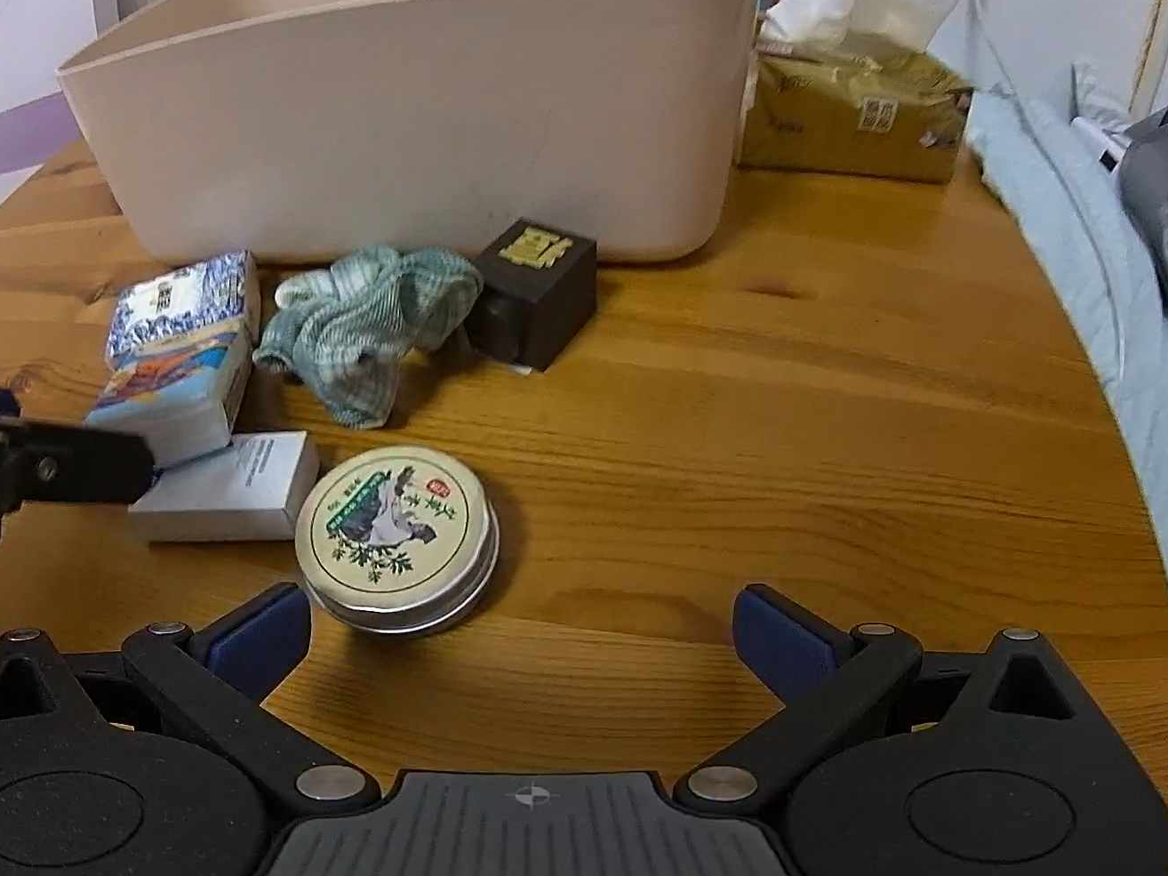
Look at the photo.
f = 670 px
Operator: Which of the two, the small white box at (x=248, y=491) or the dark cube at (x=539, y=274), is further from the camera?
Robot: The dark cube.
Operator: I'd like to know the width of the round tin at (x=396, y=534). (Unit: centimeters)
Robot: ~5.3 centimeters.
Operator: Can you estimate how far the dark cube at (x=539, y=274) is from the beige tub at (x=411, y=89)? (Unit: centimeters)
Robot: ~7.6 centimeters.
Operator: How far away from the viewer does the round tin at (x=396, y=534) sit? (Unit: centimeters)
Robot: ~16.5 centimeters.
